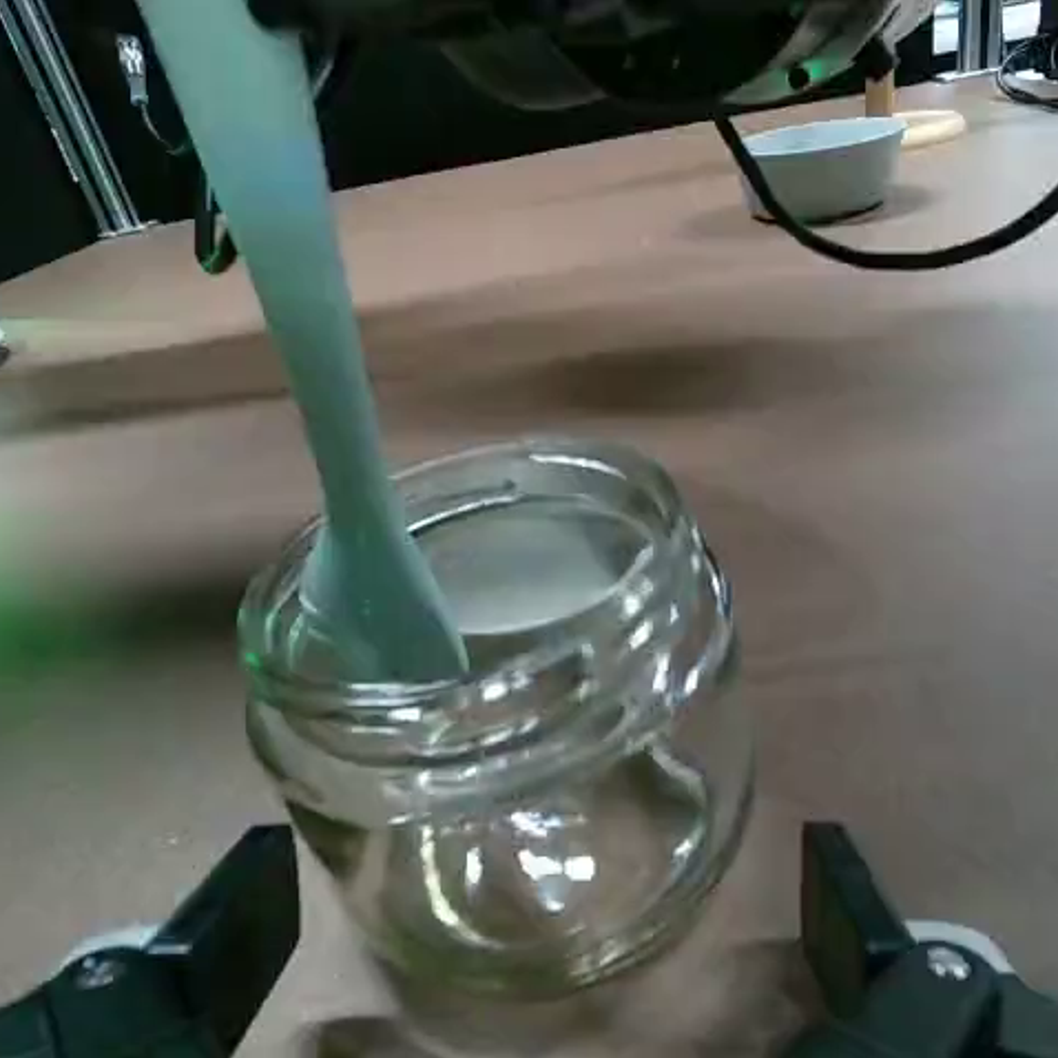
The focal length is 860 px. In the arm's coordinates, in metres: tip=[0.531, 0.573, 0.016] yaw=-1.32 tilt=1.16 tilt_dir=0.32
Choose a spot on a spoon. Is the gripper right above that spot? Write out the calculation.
Spoon: pixel (326, 397)
Going straight down, the gripper lands at: (555, 832)
Error right in the picture: about -0.018 m
Error up in the picture: about 0.010 m
Picture right, in the arm's axes = (cos(yaw), sin(yaw)) = (cos(-1.32), sin(-1.32)) = (0.248, -0.969)
Picture up, in the arm's axes = (-sin(yaw), cos(yaw)) = (0.969, 0.248)
Move = error right * picture right + error up * picture up = -0.018 * (0.248, -0.969) + 0.010 * (0.969, 0.248) = (0.005, 0.020) m
Target = tip + move = (0.531, 0.573) + (0.005, 0.020) = (0.536, 0.593) m
Length of the move = sqrt(0.005^2 + 0.020^2) = 0.021 m
Lined up (within 0.02 m)? 0.021 >= 0.02, so no
